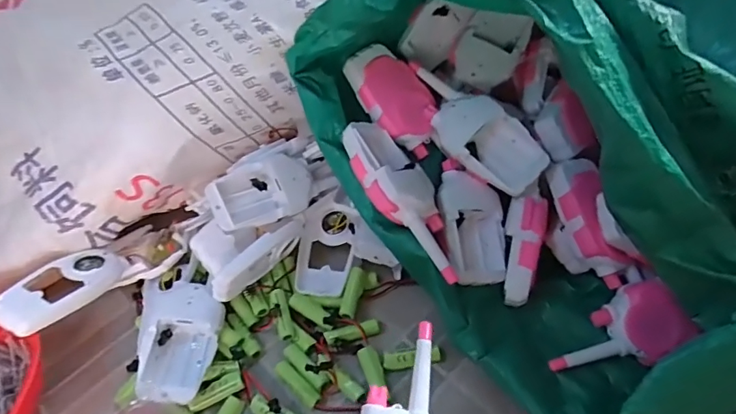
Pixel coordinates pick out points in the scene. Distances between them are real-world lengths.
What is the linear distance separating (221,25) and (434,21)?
22.4cm

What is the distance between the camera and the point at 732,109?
1.003 feet

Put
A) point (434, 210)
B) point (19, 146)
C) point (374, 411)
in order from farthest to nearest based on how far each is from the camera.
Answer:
point (19, 146) → point (434, 210) → point (374, 411)

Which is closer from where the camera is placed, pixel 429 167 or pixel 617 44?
pixel 617 44

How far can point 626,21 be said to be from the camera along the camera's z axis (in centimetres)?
31.7

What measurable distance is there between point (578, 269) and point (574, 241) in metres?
0.033

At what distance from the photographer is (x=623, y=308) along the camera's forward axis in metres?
0.396

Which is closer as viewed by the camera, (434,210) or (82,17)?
(434,210)

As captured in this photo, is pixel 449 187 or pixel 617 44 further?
pixel 449 187

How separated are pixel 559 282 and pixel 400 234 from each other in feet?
0.551

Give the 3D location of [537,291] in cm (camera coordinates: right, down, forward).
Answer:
(16.6, 8.2, 45.5)

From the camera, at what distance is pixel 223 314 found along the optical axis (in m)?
0.441

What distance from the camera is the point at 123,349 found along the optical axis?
0.467 meters

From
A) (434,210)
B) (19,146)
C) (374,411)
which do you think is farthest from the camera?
(19,146)

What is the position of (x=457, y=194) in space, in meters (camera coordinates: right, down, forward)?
(0.086, -0.012, 0.447)

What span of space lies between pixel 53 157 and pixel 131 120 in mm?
86

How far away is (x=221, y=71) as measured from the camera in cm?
45.6

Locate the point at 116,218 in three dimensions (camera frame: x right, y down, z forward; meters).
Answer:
(-0.251, 0.011, 0.465)

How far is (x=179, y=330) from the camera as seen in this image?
0.429m

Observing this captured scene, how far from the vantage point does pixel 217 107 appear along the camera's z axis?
45.9 centimetres

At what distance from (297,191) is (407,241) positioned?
130 millimetres

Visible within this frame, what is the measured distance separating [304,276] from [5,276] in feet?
0.958

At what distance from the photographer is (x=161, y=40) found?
1.502 ft
